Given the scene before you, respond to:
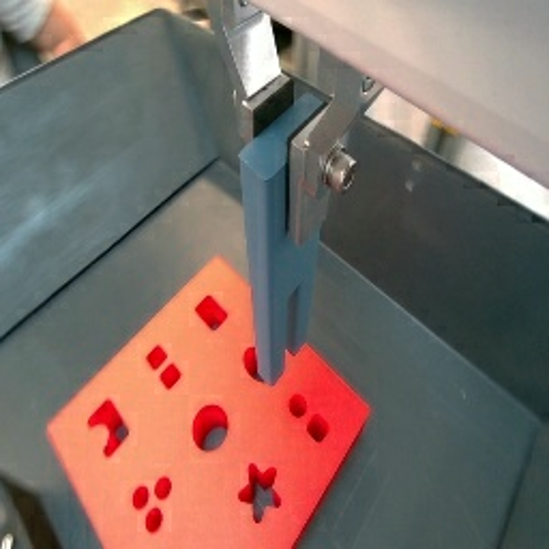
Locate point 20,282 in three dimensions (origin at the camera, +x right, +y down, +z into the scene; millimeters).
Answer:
(-332, 8, 444)

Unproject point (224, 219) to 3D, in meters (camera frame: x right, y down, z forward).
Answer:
(-0.070, -0.064, 0.528)

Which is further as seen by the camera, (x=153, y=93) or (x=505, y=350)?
(x=153, y=93)

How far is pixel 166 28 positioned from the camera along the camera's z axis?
53.2 centimetres

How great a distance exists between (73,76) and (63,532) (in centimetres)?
43.5

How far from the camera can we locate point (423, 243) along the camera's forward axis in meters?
0.395

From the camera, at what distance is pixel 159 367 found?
14.10 inches

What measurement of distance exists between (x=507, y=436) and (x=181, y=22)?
0.609 metres

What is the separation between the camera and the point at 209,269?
41.9 centimetres

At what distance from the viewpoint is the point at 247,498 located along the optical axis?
0.311 meters

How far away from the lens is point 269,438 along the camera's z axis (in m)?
0.320

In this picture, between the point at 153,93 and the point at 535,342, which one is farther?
the point at 153,93

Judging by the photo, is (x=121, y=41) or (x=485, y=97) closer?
(x=485, y=97)

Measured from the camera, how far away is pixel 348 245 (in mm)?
469

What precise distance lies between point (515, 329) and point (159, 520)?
0.386 meters

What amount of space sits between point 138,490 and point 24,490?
0.121 m

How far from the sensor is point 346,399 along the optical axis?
1.104 feet
